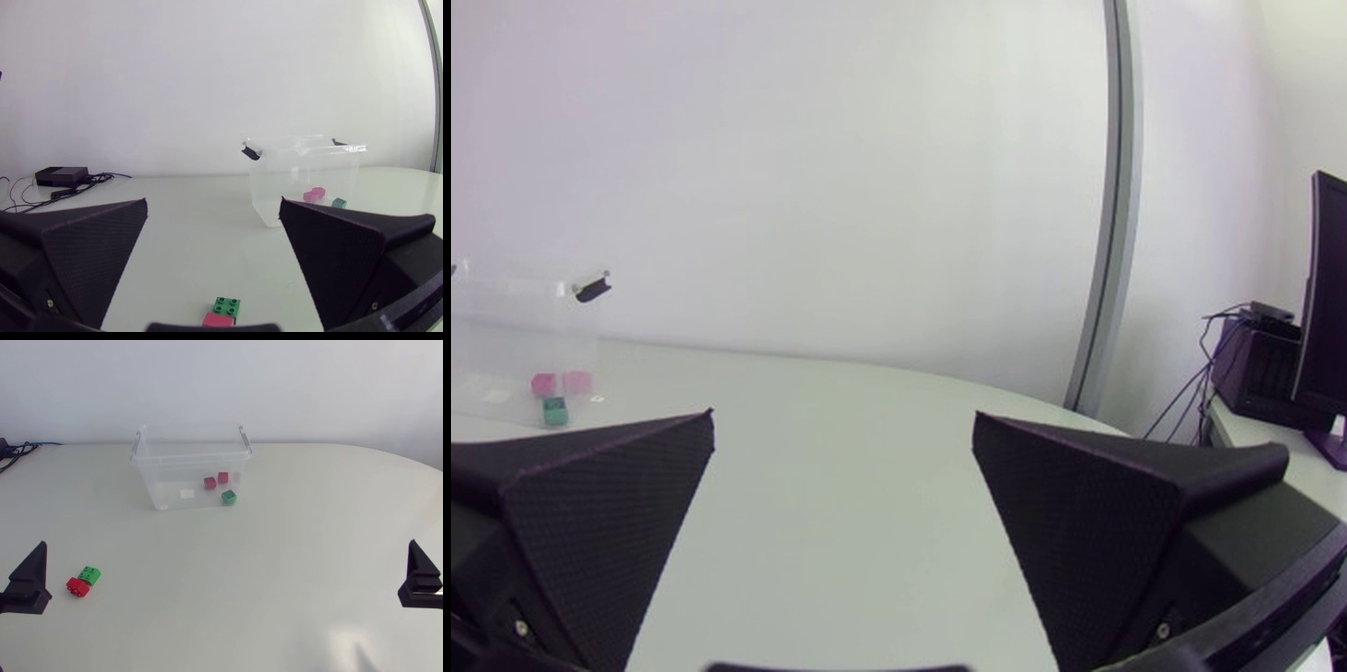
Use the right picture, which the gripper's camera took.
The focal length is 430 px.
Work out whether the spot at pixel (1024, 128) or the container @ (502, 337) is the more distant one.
spot at pixel (1024, 128)
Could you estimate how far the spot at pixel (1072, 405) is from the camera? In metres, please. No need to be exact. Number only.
0.74
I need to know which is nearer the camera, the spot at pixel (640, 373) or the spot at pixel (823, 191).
spot at pixel (640, 373)
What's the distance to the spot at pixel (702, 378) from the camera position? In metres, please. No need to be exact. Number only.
0.61
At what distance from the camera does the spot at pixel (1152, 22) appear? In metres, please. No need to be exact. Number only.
0.82
